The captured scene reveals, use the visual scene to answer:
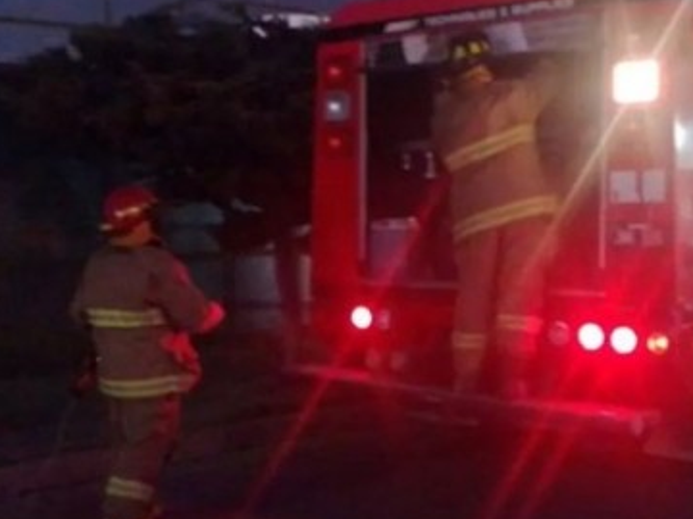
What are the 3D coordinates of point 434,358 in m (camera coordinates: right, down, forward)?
(0.50, 0.57, 8.46)

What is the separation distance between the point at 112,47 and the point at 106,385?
16.3 feet

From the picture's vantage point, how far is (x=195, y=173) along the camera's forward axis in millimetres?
11475

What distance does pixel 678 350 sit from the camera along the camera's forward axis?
7.17 m

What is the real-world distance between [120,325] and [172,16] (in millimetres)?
5335

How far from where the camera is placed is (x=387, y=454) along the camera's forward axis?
960cm

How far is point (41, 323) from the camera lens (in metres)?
12.5

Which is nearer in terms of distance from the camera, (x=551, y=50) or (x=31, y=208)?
(x=551, y=50)

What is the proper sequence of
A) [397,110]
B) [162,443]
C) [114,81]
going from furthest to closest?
[114,81], [397,110], [162,443]

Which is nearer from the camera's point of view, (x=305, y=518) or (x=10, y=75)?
(x=305, y=518)

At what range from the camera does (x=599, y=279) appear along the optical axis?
7.46 meters

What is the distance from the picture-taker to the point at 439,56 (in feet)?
27.3

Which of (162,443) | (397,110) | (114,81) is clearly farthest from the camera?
(114,81)

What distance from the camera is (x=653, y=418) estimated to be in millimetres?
7113

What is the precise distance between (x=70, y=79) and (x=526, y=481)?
16.7ft

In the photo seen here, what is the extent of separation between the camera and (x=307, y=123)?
1126 centimetres

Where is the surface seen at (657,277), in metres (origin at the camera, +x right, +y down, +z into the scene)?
(1.55, 0.09, 7.21)

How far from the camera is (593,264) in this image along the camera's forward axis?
7510 millimetres

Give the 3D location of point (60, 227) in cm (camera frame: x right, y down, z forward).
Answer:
(-236, -26, 1258)

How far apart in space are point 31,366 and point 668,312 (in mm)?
6685

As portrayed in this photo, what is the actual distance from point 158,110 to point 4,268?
7.41ft

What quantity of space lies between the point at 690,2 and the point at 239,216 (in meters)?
5.58
